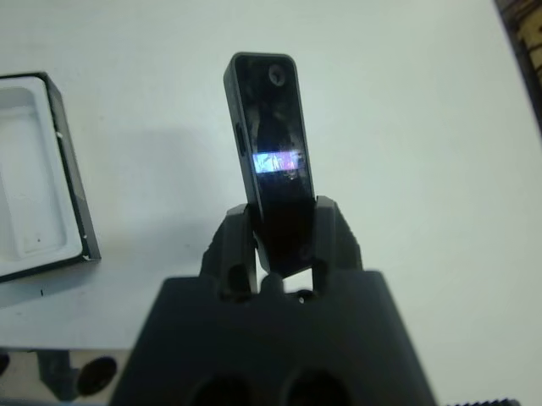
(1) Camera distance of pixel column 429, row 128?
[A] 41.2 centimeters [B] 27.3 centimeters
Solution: [B] 27.3 centimeters
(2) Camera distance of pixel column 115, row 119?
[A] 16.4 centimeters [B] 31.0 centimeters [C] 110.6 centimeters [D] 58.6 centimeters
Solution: [A] 16.4 centimeters
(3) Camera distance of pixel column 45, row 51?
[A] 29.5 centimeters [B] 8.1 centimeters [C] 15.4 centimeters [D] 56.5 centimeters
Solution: [C] 15.4 centimeters
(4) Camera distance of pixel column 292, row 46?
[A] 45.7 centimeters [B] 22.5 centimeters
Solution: [B] 22.5 centimeters
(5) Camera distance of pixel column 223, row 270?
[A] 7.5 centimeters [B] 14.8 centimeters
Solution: [A] 7.5 centimeters
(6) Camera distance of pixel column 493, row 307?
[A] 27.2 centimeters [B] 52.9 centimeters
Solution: [A] 27.2 centimeters
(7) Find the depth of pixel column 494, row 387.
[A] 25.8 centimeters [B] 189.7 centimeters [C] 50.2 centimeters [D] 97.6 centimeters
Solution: [A] 25.8 centimeters
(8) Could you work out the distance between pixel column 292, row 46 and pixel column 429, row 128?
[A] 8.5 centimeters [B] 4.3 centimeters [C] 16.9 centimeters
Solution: [C] 16.9 centimeters
